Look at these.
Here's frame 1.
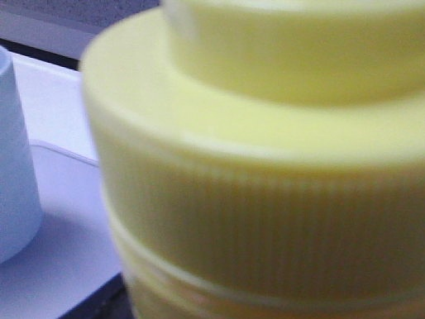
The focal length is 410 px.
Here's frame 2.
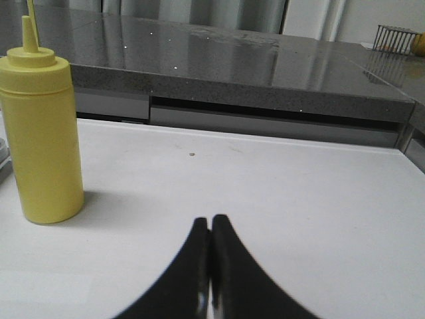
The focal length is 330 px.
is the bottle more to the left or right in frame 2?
left

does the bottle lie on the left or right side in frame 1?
right

